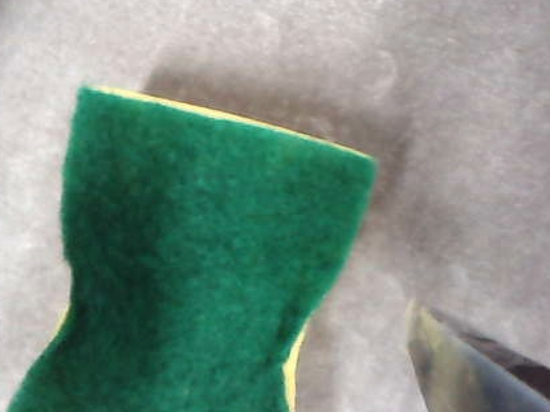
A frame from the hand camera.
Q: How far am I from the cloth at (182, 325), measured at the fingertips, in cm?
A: 0.7 centimetres
